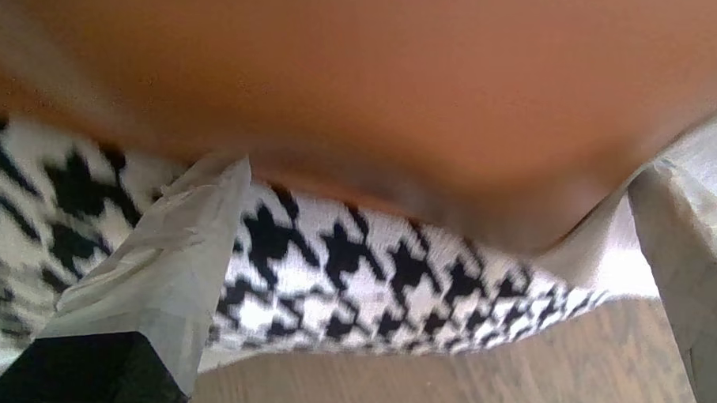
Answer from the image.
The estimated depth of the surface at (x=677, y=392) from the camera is 47.8 cm.
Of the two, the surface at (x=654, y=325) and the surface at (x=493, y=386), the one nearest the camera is the surface at (x=493, y=386).
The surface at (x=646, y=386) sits 47.0 cm from the camera.
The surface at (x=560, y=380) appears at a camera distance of 43.7 cm.
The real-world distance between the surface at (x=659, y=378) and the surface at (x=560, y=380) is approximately 12.3 cm.
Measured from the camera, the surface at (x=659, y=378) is 47.7 cm away.
